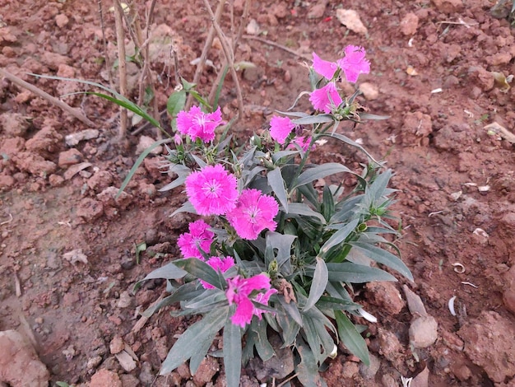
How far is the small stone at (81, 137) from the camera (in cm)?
48.7
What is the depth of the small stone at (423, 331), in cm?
35.4
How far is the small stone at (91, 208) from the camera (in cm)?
42.3
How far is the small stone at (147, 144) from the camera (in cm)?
50.4
